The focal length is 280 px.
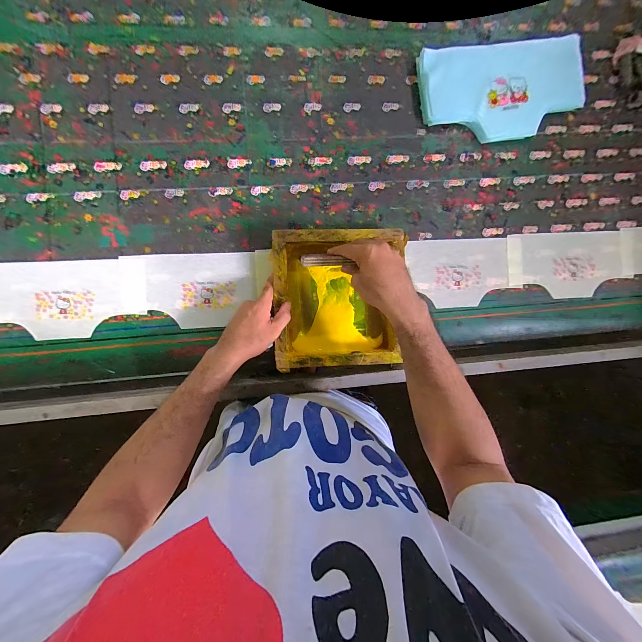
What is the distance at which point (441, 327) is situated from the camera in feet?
1.868

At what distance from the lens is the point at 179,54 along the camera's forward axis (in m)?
0.517

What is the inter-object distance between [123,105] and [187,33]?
0.608 ft

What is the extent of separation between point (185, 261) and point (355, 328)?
13.74 inches

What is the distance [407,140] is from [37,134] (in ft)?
2.266

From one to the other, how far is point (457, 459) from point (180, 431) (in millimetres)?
362

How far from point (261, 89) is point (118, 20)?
0.281 metres

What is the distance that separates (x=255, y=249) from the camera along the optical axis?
53.4 cm

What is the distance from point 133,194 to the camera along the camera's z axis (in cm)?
50.9

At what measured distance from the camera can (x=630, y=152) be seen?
2.046 ft

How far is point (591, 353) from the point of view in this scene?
664mm

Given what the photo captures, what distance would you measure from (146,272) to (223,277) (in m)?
0.140

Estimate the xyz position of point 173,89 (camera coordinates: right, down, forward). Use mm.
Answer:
(-276, -431, 513)

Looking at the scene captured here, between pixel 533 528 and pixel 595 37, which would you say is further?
pixel 595 37

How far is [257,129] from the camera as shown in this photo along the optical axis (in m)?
0.529

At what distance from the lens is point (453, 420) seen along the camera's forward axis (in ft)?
1.122

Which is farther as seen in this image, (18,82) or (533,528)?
(18,82)

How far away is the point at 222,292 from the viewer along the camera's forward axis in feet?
1.709

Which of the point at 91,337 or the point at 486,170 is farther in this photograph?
the point at 486,170

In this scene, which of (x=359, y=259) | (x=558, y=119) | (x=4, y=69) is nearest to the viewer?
(x=359, y=259)

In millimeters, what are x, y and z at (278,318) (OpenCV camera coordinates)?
(-72, -4, 467)

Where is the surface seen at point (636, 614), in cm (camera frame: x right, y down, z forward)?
(73.5, 68.2, 63.9)

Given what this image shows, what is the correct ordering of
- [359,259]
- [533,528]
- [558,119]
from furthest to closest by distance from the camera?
1. [558,119]
2. [359,259]
3. [533,528]
